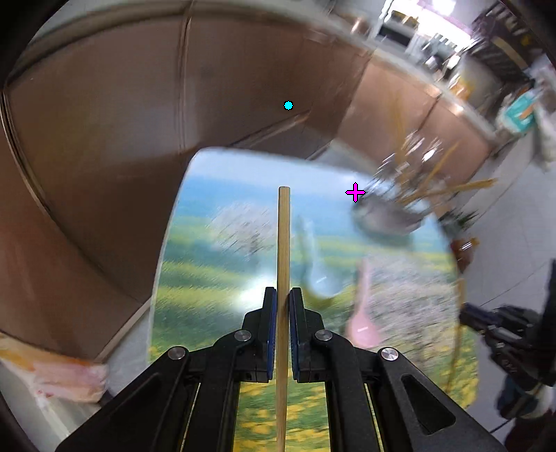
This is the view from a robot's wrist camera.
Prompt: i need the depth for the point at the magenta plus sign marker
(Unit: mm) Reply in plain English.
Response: The z-distance from the camera to the point at the magenta plus sign marker is 442 mm.

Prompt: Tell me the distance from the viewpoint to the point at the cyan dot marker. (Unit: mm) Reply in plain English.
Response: The point at the cyan dot marker sits 578 mm from the camera.

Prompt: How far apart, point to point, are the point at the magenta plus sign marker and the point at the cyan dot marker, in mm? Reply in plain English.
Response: The actual distance between the point at the magenta plus sign marker and the point at the cyan dot marker is close to 367 mm.

